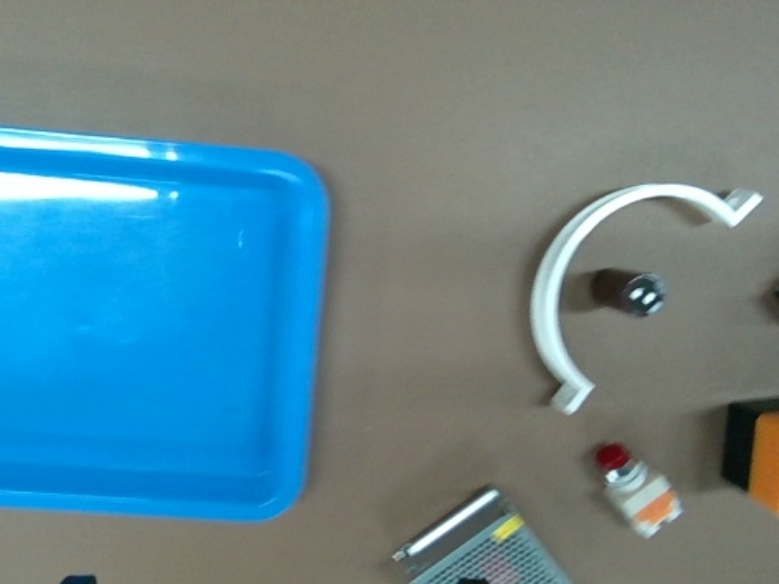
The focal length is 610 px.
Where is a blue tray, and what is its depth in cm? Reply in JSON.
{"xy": [71, 320], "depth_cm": 43.7}
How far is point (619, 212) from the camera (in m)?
0.439
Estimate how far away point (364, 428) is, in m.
0.475
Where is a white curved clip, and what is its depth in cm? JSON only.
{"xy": [729, 210], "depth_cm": 41.5}
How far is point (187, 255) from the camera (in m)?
0.429
